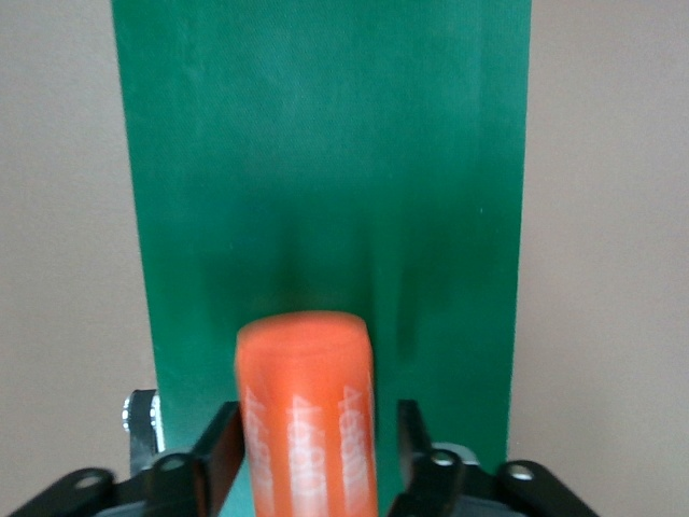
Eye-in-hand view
jaws-to-orange cylinder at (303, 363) translation: Left: 0 cm; up: 4 cm; back: 4 cm.
